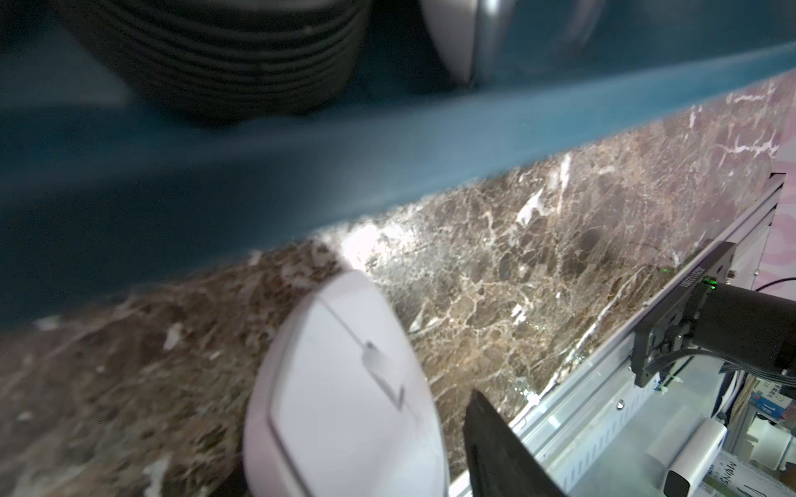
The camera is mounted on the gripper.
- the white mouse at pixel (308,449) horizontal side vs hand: left
